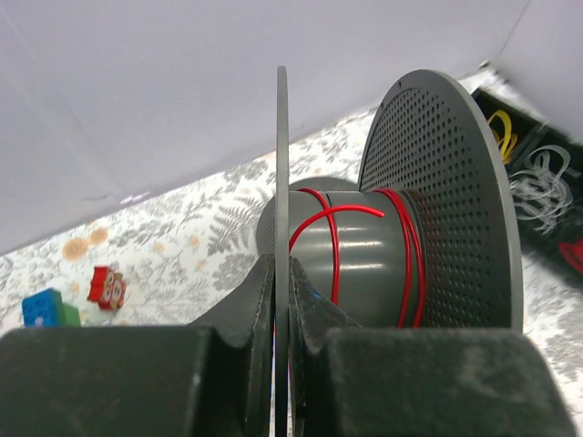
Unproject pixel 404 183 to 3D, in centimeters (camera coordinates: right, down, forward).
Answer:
(5.9, -1.9, 17.6)

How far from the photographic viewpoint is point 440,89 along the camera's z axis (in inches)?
5.67

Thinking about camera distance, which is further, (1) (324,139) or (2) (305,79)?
(1) (324,139)

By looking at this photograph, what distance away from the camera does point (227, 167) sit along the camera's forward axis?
25.24 inches

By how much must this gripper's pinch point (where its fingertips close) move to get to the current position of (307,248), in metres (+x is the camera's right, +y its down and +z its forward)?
(0.011, -0.006, 0.007)

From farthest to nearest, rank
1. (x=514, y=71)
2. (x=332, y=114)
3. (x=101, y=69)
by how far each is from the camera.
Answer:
(x=514, y=71)
(x=332, y=114)
(x=101, y=69)

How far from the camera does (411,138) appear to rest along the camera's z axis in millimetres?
171

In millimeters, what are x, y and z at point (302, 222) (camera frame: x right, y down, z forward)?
(8, 0, 162)

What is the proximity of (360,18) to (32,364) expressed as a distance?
59.2 cm

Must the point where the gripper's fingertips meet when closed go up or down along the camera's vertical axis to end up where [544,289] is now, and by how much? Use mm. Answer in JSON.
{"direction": "down", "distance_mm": 84}

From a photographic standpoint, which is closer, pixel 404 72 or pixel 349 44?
pixel 349 44

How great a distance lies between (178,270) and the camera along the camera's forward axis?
55.6 centimetres

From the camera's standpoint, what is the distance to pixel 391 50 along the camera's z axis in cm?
60.3

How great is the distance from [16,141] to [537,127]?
750mm

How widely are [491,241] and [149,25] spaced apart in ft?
1.396

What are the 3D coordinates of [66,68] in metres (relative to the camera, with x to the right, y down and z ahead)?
(-0.244, -0.172, 0.396)

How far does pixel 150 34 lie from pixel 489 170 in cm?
41.8

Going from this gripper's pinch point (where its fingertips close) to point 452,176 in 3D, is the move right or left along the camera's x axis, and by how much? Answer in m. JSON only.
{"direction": "right", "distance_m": 0.063}

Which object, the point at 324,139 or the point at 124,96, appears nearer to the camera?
the point at 124,96

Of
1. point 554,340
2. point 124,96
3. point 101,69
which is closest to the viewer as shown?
point 101,69

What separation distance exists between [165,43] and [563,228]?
23.52 inches

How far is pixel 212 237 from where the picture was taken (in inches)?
22.85

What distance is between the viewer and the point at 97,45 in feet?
1.283

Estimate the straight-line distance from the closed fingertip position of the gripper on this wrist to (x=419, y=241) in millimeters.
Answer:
61

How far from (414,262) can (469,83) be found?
2.382 ft

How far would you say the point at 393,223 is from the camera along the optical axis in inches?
6.42

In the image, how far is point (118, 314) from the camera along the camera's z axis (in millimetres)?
528
